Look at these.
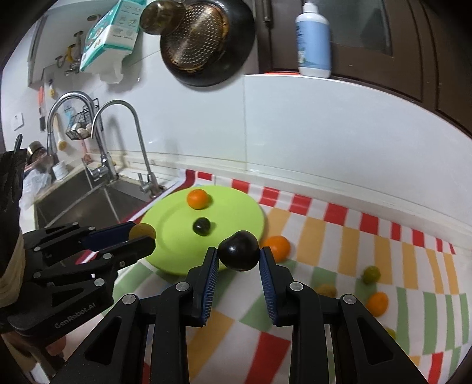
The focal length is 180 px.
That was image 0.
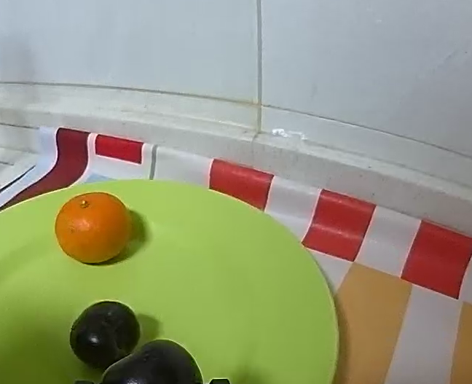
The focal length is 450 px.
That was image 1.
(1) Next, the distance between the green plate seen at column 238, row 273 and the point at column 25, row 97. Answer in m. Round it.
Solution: about 0.26 meters
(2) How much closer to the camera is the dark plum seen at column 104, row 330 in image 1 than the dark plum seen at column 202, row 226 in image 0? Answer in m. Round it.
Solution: 0.11 meters
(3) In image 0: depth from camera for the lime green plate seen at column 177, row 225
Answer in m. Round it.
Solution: about 0.31 meters
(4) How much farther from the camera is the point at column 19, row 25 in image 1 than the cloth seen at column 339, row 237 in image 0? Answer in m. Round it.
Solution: 0.05 meters
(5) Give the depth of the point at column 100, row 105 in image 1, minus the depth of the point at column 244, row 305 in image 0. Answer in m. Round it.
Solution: 0.13 meters
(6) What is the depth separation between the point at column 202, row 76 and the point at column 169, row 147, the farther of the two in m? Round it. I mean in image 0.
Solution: about 0.18 meters
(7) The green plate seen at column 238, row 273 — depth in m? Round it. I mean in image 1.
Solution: about 0.22 meters
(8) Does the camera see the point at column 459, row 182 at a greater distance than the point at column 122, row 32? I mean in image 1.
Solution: no
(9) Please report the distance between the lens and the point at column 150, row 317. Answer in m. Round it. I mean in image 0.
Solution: about 0.06 meters
